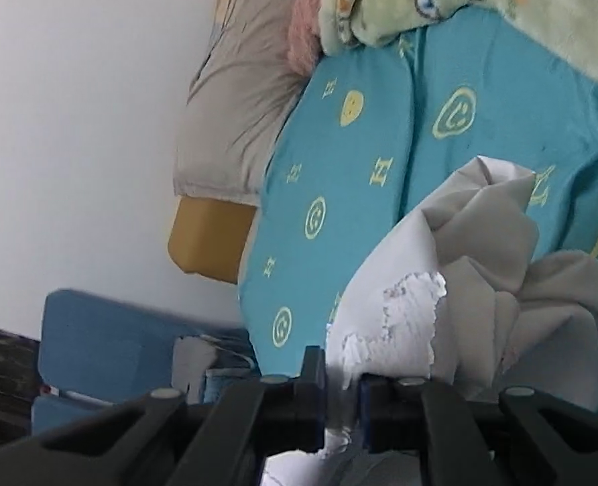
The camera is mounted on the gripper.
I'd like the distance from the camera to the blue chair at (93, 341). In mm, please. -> approx. 1470 mm
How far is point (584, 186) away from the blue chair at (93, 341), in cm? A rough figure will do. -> approx. 147 cm
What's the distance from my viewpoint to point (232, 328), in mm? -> approx. 1601 mm
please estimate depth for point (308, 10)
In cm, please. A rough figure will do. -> approx. 90 cm
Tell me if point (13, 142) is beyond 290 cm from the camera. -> no
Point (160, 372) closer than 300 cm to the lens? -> yes
